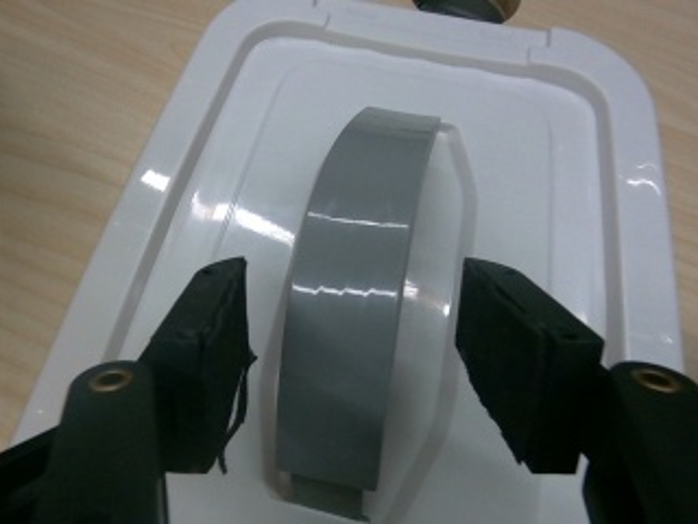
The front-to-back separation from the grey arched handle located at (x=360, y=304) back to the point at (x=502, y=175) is 6.9 cm.
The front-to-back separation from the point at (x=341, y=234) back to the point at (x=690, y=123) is 8.4 cm.
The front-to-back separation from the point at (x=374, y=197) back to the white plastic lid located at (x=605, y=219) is 4.9 cm.
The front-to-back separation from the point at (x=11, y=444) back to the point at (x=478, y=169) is 4.8 cm.
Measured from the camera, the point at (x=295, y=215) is 15.8 cm away.
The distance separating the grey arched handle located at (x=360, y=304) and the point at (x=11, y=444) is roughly 10.5 cm.
